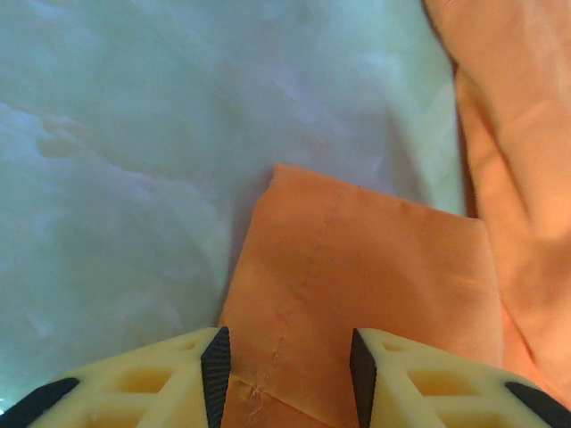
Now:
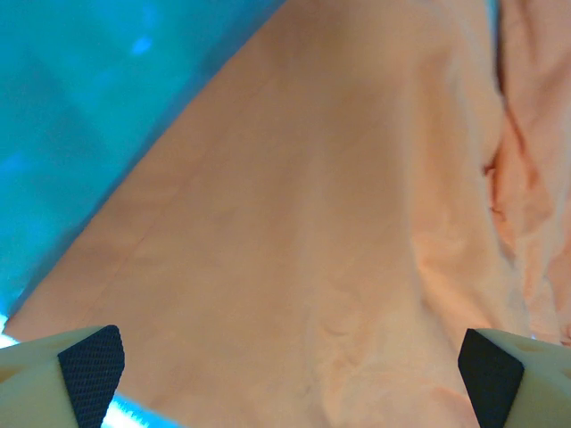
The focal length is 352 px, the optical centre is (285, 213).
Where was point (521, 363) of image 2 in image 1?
on the gripper
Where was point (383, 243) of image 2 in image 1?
out of view
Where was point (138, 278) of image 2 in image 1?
out of view
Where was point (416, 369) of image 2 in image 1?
out of view
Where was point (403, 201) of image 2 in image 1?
out of view
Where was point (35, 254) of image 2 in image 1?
out of view
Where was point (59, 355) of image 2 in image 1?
on the gripper
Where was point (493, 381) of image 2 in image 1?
on the gripper
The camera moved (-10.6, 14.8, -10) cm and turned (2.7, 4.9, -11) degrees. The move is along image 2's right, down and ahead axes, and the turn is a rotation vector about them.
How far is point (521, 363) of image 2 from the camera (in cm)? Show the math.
Match in image 1: it moves with the camera, so can't triangulate
Depth ≈ 7.0 cm
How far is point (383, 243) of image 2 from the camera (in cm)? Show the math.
Match in image 1: out of view, so can't triangulate
Depth ≈ 22.7 cm
